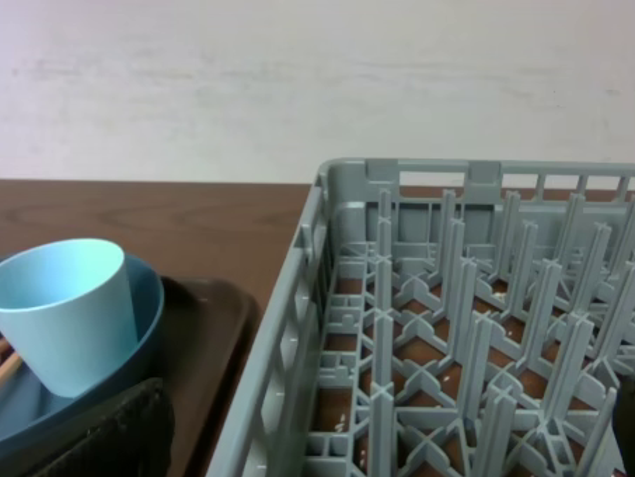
Suppose a sheet of paper hides the photo's left half. Would most of the blue plate at (x=24, y=408) be hidden?
yes
In the picture, is moving to the light blue cup from the centre a move towards or away from the left edge?
towards
